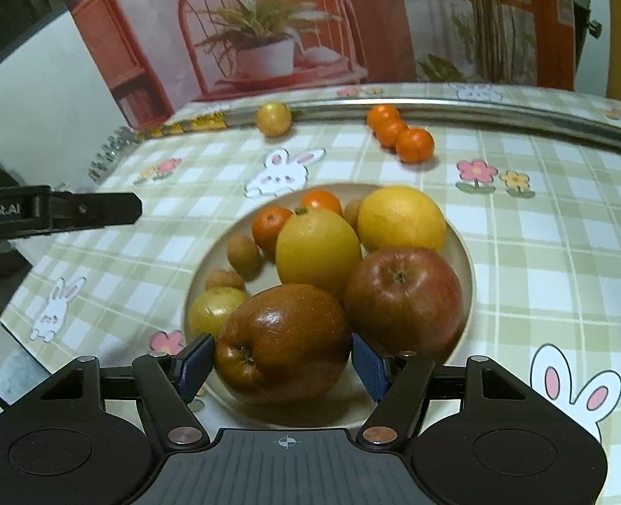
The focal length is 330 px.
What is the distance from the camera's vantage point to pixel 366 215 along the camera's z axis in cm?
21.4

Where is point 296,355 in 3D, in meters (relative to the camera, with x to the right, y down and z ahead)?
(-0.005, 0.039, 0.122)

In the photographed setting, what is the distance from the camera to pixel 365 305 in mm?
163

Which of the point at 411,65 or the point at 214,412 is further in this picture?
the point at 411,65

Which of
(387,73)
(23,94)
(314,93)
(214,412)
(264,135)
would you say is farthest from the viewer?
(23,94)

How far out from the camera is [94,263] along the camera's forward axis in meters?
0.337

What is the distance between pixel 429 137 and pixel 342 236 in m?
0.179

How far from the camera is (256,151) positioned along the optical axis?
0.410 metres

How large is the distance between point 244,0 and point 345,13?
0.738ft

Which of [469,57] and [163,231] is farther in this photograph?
[469,57]

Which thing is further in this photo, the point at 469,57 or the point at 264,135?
the point at 469,57

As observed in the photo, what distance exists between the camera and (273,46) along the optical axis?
659 millimetres

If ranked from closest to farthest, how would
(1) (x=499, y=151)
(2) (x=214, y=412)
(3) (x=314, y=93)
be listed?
1. (2) (x=214, y=412)
2. (1) (x=499, y=151)
3. (3) (x=314, y=93)

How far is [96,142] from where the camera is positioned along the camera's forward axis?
1194 mm

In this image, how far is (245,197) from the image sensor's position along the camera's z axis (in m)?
0.344

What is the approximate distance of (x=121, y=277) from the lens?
0.306 meters

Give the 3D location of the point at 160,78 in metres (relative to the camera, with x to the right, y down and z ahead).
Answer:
(-0.403, -0.485, 0.759)

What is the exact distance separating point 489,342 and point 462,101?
287 mm

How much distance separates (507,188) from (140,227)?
0.397 m

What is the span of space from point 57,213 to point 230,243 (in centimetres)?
14.7

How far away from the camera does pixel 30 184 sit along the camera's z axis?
44.86 inches

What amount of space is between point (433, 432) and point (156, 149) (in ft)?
1.942

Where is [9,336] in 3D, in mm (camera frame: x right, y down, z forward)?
(-404, 111, 300)
